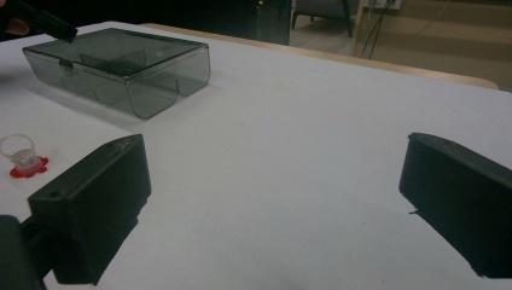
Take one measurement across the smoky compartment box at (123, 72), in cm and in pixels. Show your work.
Physical size ≈ 21.4 cm
Endpoints: (27, 57), (205, 85)
Size in the image = sqrt((205 - 27)^2 + (85 - 57)^2) = 180 px
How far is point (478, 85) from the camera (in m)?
0.38
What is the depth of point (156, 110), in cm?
27.5
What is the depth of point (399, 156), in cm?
21.9
